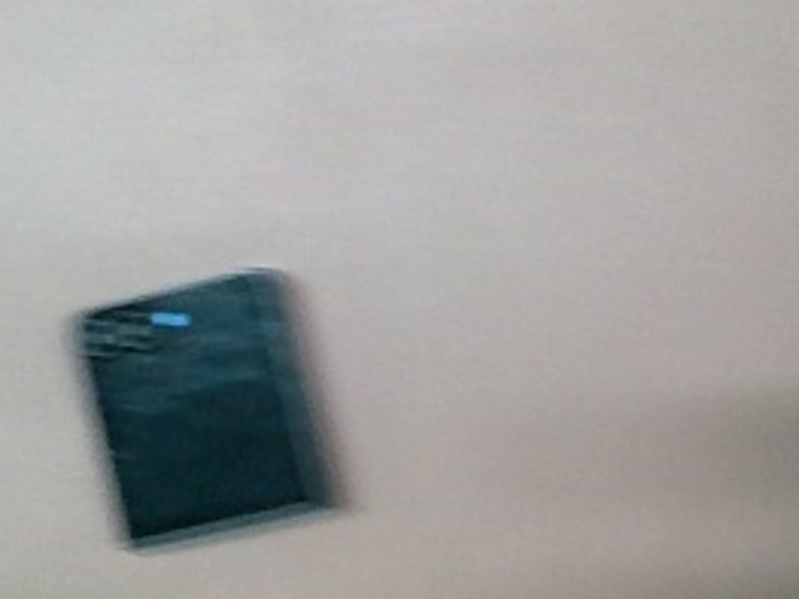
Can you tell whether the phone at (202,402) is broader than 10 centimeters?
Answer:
No
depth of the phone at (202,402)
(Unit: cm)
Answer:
40.0 centimeters
